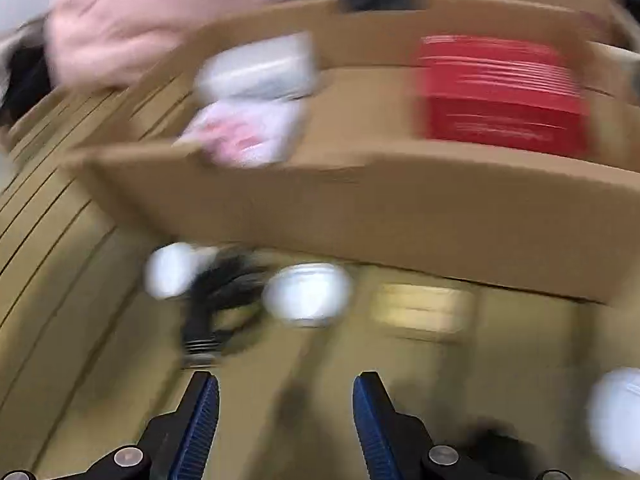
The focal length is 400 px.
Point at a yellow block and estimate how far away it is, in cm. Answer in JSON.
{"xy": [421, 304], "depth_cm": 15.3}
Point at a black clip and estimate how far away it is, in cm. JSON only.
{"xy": [223, 294], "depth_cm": 19.0}
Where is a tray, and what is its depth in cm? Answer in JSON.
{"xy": [389, 223], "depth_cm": 15.1}
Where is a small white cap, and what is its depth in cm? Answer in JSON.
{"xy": [172, 272], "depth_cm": 19.5}
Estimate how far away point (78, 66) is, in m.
0.40
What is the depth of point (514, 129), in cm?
17.8
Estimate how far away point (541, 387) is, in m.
0.13
